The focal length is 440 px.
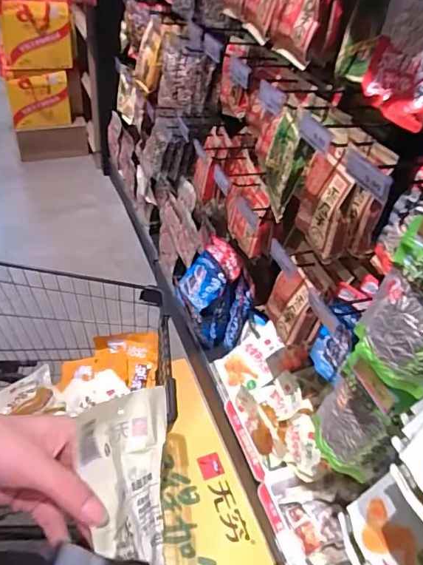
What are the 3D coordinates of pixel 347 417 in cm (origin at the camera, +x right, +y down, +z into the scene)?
(26.1, 25.8, 89.8)

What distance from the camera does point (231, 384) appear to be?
139.8cm

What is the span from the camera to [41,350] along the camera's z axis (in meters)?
1.04

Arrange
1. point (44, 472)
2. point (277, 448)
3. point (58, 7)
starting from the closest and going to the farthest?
point (44, 472) → point (277, 448) → point (58, 7)

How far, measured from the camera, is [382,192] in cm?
68.2

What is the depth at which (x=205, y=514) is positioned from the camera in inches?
50.66

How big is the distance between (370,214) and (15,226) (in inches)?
63.49

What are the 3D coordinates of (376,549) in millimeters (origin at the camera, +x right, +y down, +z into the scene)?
(281, 457, 819)

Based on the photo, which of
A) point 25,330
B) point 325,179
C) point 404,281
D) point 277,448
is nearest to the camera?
point 404,281

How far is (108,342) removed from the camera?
3.379 feet

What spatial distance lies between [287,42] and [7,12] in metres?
1.61

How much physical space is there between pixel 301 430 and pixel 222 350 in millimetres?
388

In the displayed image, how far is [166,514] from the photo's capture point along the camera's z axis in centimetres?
126.8

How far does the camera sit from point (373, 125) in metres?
0.97

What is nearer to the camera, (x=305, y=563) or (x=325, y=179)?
(x=325, y=179)

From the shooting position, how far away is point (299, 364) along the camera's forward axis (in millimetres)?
1360

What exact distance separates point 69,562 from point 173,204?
5.289ft

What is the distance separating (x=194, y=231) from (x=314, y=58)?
84.0 cm

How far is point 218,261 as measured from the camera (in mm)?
1560

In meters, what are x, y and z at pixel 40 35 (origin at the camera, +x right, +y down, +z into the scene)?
(-0.823, -1.182, 2.005)

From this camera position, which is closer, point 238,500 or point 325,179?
point 325,179

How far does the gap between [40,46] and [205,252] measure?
1.39m
